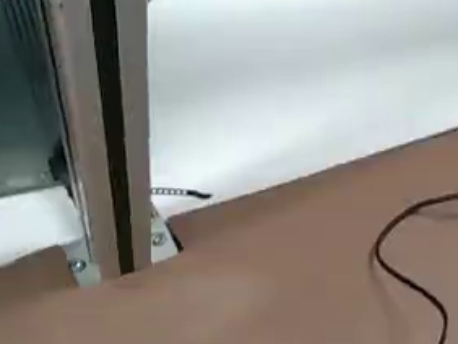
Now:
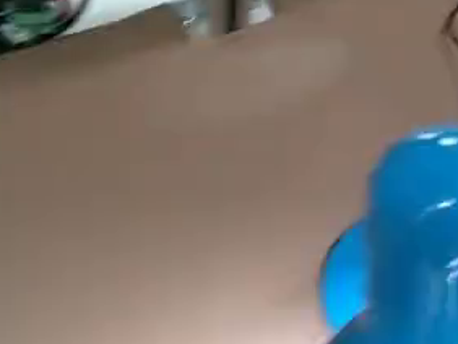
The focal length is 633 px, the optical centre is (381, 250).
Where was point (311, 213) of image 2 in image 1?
out of view
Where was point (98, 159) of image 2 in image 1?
out of view
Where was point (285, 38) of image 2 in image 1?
[193, 275]
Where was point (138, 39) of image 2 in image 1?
[15, 289]
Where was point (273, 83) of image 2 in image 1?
[176, 328]
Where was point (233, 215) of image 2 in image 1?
out of view
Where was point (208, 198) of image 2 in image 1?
out of view
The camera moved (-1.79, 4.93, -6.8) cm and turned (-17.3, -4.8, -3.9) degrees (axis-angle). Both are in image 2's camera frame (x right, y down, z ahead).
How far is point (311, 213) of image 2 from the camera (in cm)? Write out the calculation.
Match in image 1: out of view, so can't triangulate
Depth: about 51.8 cm
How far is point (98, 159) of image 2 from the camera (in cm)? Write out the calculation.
Match in image 1: out of view, so can't triangulate
Depth: about 48.8 cm
